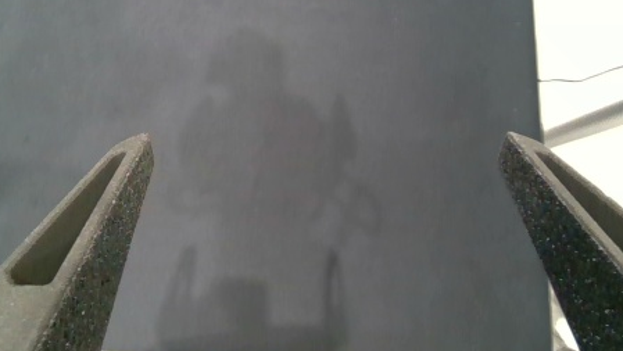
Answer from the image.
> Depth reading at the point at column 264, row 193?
34.1 centimetres
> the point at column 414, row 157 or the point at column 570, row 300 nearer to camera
the point at column 570, row 300
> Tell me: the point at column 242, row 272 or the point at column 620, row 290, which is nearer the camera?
the point at column 620, row 290
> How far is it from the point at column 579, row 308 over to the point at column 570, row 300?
0.3 centimetres
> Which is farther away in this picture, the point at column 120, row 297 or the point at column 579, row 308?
the point at column 120, row 297
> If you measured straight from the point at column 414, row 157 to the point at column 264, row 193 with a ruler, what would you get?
12.7 centimetres
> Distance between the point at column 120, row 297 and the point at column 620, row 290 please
29.7 centimetres
